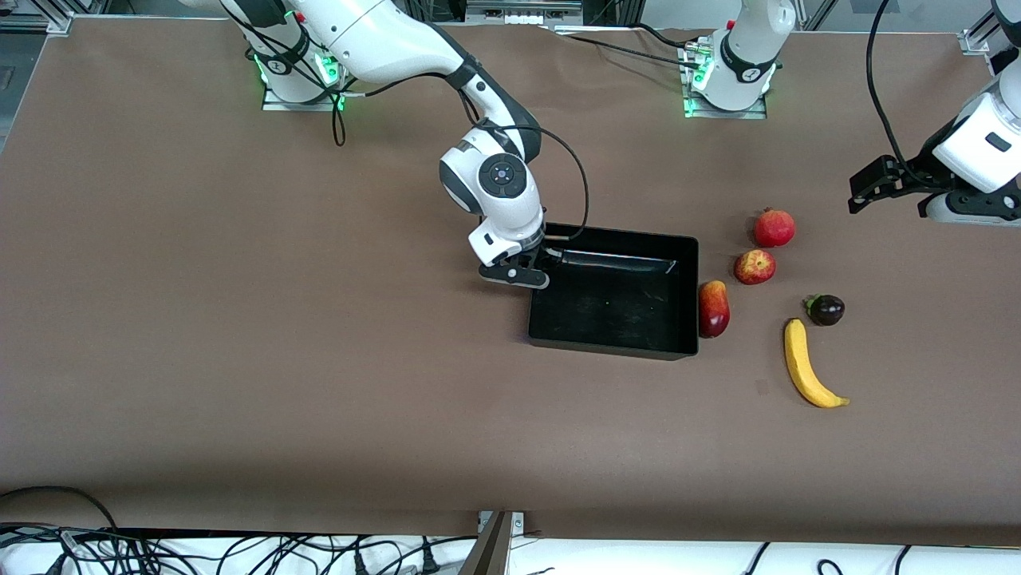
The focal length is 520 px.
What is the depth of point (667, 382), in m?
1.047
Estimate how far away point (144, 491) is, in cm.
98.0
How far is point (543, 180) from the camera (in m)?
1.194
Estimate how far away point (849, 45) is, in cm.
131.6
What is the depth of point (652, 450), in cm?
100.8
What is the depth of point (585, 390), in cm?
104.3
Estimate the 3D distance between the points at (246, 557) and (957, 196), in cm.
117.2
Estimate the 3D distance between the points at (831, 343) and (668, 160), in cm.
52.4
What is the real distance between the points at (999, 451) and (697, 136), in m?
0.872
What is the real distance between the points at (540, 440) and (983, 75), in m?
1.415
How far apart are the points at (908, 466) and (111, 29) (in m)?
2.073
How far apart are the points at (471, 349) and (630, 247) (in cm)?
40.2
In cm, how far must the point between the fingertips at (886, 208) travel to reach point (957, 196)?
19.2
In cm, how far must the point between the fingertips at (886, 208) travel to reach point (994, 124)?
21.6
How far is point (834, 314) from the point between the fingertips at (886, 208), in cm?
41.3
